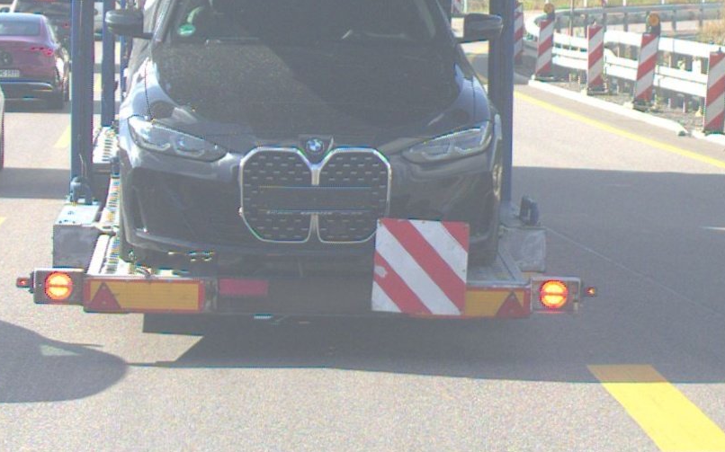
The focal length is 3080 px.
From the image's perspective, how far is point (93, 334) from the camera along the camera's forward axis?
627 inches

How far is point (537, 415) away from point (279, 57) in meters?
2.76

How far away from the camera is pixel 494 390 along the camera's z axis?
534 inches

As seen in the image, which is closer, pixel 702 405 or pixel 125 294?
pixel 702 405

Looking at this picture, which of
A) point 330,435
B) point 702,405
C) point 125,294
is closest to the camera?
point 330,435

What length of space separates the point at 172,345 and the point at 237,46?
4.82ft

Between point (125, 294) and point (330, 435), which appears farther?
point (125, 294)

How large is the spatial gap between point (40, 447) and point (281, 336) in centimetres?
425

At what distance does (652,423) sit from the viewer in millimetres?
12364

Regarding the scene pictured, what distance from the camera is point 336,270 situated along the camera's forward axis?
1569cm

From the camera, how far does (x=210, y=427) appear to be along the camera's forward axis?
1212 centimetres

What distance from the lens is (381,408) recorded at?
1288 centimetres

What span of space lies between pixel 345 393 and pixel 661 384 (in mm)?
1447

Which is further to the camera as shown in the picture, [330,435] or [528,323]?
[528,323]

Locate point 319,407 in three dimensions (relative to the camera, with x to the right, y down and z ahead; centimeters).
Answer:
(-18, 75, 1284)

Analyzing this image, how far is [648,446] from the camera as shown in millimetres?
11730

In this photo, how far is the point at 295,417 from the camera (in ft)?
40.8

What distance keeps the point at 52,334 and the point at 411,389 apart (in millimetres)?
2768

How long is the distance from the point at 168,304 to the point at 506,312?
5.10ft

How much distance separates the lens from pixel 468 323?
13.9 meters

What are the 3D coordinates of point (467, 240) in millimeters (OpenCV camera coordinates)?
(471, 65, 13886)

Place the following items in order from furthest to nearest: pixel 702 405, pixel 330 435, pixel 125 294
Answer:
pixel 125 294 > pixel 702 405 > pixel 330 435

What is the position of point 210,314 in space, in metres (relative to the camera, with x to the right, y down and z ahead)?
(-0.70, 0.41, 14.19)
